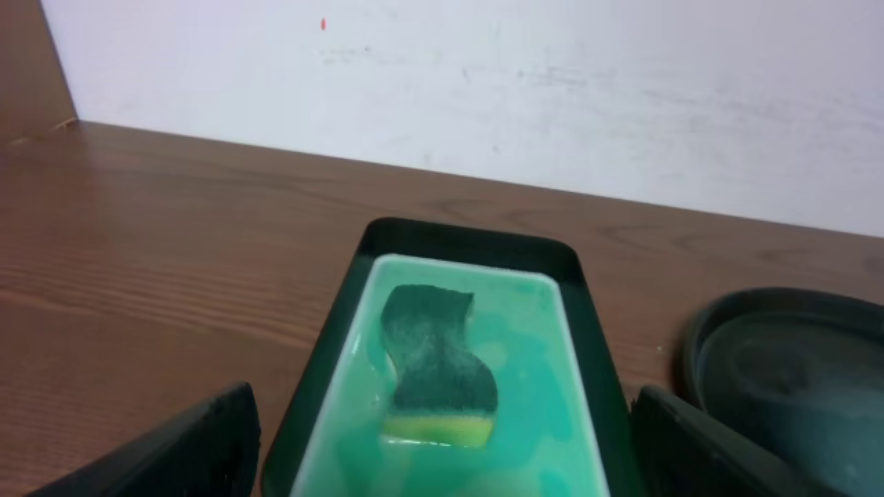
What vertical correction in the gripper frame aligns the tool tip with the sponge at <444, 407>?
It's 5 in down.
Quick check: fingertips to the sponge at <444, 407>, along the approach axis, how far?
5 in ahead.
